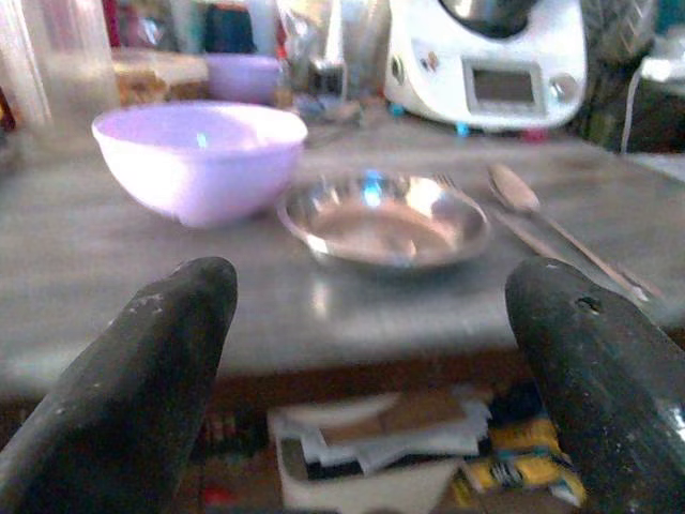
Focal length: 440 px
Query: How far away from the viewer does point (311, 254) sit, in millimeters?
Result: 266 mm
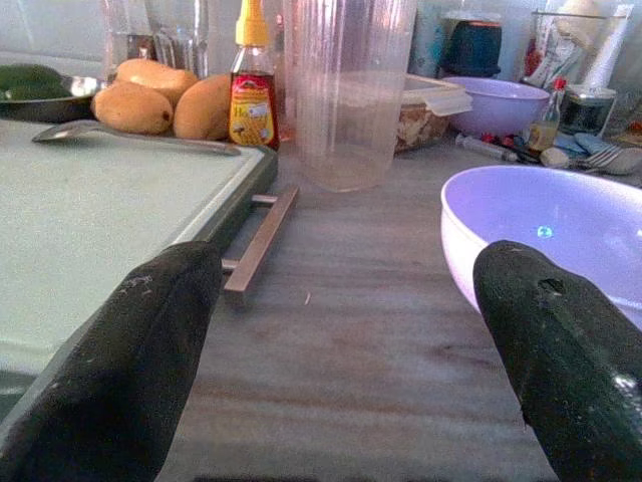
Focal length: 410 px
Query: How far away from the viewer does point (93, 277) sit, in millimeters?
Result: 194 mm
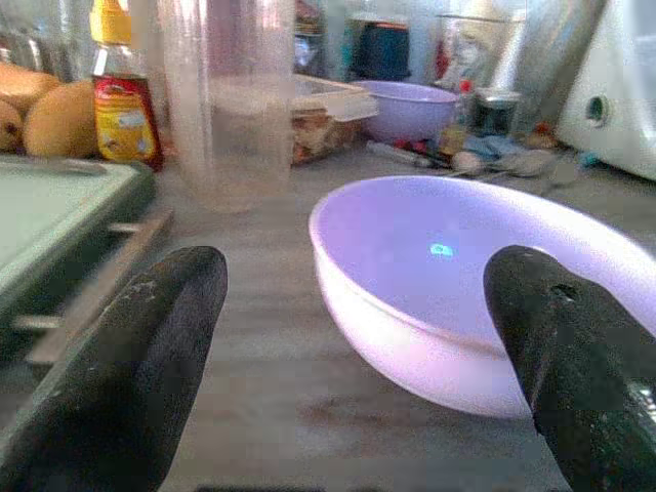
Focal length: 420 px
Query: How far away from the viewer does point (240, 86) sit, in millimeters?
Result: 271 mm
